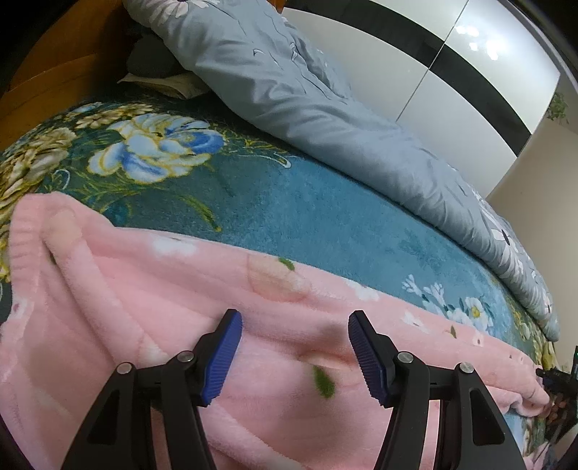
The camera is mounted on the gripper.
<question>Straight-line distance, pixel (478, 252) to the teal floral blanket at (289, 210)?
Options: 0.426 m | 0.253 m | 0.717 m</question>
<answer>0.426 m</answer>
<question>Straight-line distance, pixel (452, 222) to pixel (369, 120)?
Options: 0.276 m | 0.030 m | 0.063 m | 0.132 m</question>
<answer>0.276 m</answer>
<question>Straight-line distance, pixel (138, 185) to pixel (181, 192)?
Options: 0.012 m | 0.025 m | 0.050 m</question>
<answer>0.050 m</answer>
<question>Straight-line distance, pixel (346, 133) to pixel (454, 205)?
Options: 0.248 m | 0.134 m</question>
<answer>0.248 m</answer>
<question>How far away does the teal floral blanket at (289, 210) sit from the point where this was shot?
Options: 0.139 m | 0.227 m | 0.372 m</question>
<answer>0.227 m</answer>
